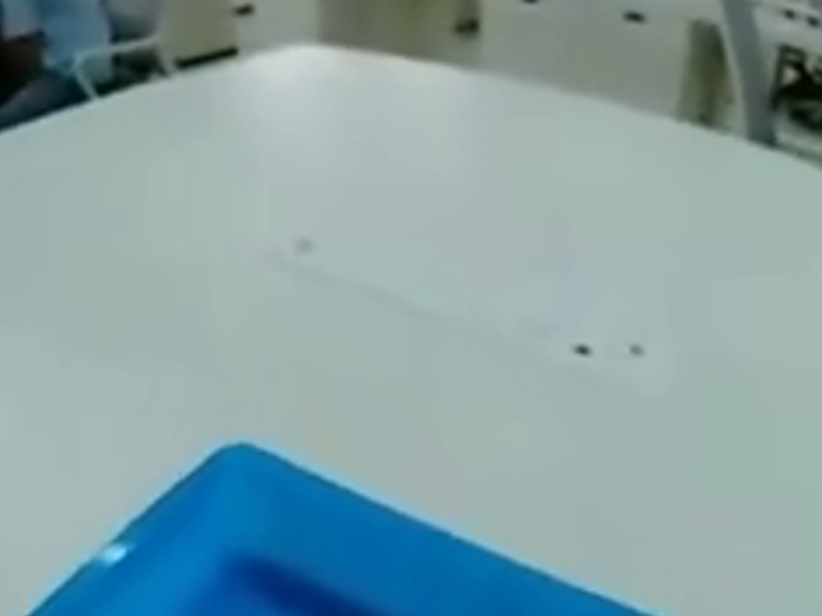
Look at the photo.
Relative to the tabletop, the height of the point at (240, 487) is 0.043m.
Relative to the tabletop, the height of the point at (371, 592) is 0.019m.
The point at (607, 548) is 0.000m above the tabletop.
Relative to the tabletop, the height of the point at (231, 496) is 0.040m.
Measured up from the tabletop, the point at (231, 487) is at 0.043m.
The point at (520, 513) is 0.000m above the tabletop.
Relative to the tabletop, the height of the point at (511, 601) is 0.041m.
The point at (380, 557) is 0.036m above the tabletop.
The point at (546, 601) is 0.046m above the tabletop.
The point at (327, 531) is 0.037m above the tabletop.
